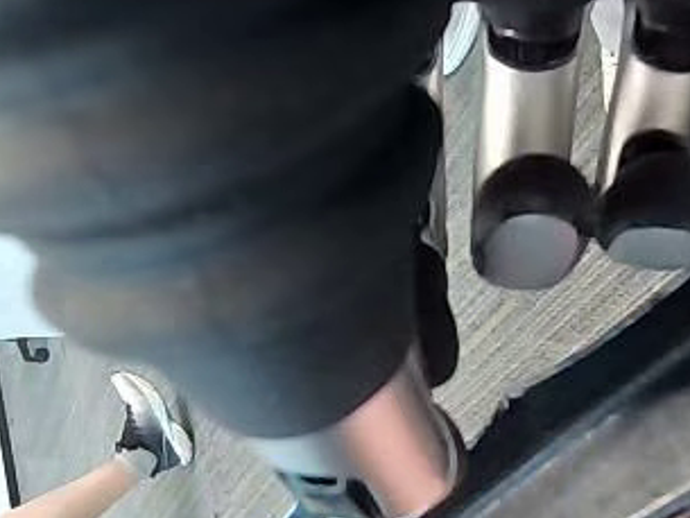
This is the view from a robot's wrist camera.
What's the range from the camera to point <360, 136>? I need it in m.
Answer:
0.07 meters
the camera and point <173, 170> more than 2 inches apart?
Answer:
yes
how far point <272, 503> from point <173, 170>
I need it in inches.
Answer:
65 inches
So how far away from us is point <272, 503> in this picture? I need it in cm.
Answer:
159 centimeters
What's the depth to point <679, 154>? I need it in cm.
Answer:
11 centimeters
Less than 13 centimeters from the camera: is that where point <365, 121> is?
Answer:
yes
